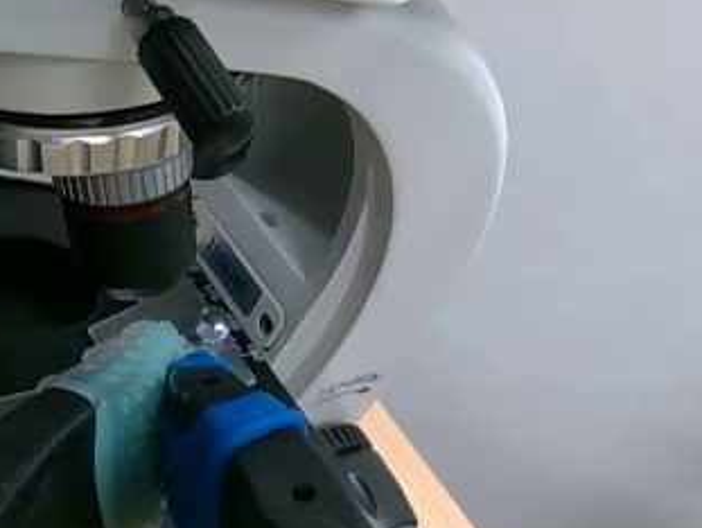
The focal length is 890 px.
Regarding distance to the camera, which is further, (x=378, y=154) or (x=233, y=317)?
(x=233, y=317)

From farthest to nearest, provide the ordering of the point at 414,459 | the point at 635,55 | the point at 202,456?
the point at 635,55, the point at 414,459, the point at 202,456

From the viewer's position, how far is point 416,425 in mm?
1325

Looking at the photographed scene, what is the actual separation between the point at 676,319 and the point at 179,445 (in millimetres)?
1168

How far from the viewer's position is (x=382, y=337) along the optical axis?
23.5 cm

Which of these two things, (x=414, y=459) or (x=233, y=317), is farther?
(x=414, y=459)

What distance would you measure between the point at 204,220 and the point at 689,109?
36.60 inches

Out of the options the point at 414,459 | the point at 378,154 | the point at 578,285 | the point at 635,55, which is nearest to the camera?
the point at 378,154

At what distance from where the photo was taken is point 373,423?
525 mm

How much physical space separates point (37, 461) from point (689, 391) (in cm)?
126.9

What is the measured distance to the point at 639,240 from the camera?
1144 millimetres

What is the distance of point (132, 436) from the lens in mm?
117

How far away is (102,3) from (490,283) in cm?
109.6

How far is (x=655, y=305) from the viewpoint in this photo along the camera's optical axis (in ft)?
3.896

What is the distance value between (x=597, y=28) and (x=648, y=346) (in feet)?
1.430

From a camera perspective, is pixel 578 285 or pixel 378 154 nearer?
pixel 378 154

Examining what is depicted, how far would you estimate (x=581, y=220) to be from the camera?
1.135m

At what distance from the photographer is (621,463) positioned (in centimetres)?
131.9

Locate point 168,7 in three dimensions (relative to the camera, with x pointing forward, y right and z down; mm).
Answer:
(121, -25, -34)

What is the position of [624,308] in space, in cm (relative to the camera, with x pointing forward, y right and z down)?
(119.4, 35.1, 6.0)

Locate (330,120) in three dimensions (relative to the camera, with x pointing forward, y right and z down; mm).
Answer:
(212, -5, -33)

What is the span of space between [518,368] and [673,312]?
0.211 meters

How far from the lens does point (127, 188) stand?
0.142m
